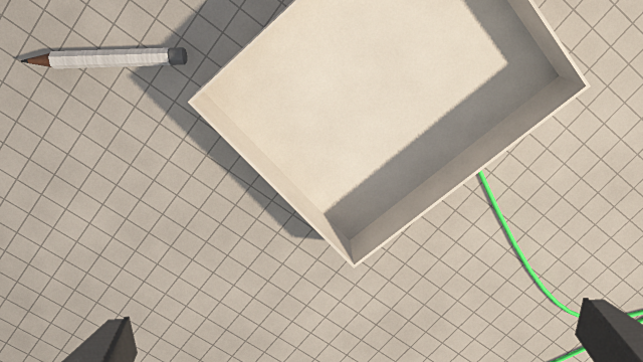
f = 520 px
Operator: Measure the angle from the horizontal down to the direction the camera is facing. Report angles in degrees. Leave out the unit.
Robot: 68
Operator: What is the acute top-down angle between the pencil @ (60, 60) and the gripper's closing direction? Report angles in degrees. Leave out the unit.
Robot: 0
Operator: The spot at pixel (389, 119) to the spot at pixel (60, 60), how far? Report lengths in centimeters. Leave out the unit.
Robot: 19
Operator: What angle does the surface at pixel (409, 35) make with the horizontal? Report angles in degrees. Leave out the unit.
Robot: 0
